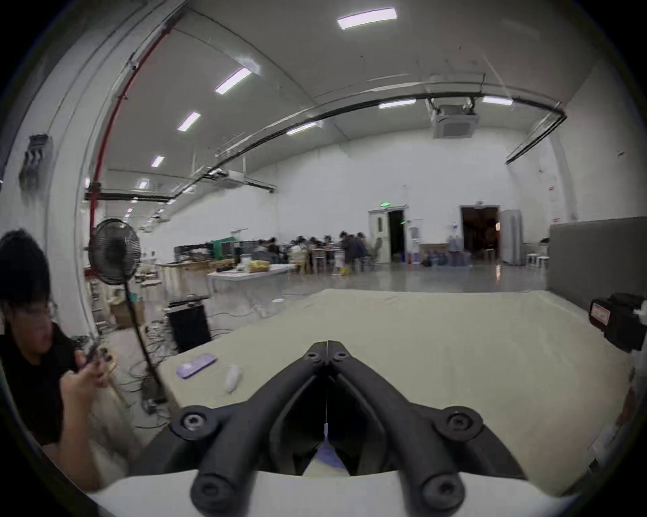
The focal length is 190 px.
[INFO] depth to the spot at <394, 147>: 250.6in
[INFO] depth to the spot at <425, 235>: 249.2in
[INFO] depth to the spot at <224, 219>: 422.4in
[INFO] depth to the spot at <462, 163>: 209.5in
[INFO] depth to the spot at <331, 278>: 199.2in
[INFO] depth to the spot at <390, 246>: 278.9in
